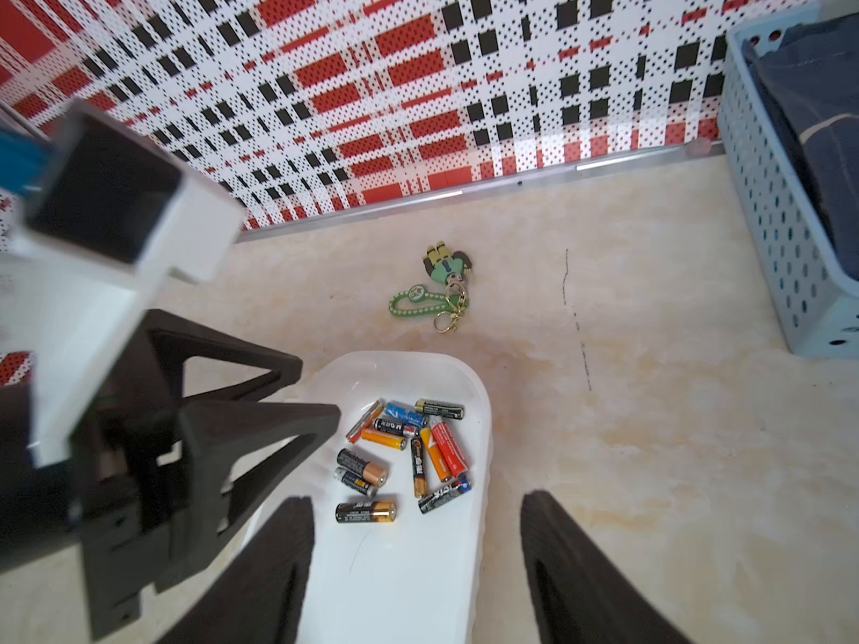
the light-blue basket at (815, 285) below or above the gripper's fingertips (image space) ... above
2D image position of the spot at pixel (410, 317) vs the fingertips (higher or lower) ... higher
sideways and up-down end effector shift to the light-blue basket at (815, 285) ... right: 24.2 cm, up: 0.7 cm
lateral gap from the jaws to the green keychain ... right: 3.8 cm
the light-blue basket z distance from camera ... 21.7 cm
